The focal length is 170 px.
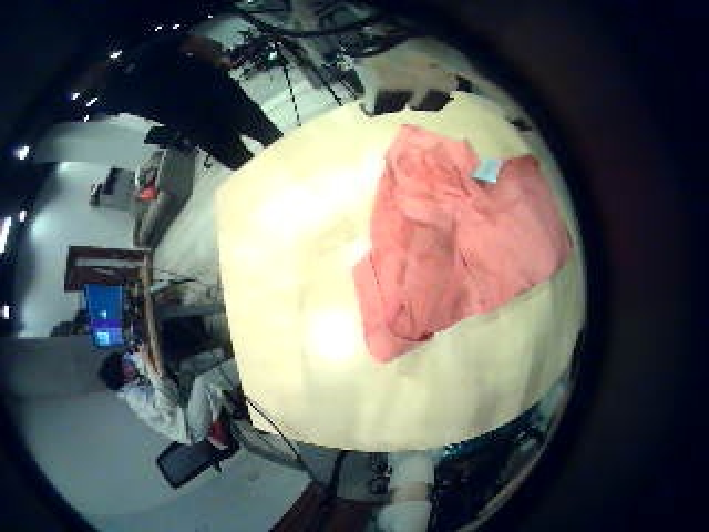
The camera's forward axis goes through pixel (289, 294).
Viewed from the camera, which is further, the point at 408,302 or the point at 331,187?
the point at 331,187

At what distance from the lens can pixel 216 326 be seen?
176.7cm

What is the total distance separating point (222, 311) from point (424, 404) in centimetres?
135.7

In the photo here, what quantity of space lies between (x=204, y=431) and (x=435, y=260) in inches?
55.49

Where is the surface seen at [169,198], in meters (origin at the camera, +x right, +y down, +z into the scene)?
(-1.919, -1.546, 2.036)

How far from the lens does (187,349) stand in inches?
65.37

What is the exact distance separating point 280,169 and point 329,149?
0.407ft

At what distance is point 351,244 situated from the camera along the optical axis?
10.37 inches

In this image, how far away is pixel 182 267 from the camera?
7.409 ft

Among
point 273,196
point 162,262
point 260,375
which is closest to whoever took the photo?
point 273,196

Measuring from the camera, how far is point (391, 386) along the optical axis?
0.750 ft

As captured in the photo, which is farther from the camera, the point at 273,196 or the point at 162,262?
the point at 162,262

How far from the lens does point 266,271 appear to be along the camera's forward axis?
361mm

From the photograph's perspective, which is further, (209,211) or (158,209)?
(158,209)

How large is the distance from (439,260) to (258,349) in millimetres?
377

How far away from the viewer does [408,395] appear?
211 millimetres

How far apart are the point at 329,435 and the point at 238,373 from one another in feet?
3.117

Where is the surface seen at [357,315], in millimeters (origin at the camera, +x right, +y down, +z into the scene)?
(112, 35, 261)

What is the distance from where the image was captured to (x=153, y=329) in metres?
0.786

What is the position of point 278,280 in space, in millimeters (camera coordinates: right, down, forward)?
(-24, -31, 346)

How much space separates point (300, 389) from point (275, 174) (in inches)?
19.53

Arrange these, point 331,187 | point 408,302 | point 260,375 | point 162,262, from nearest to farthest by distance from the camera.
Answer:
1. point 408,302
2. point 331,187
3. point 260,375
4. point 162,262

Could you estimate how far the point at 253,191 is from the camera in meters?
0.383
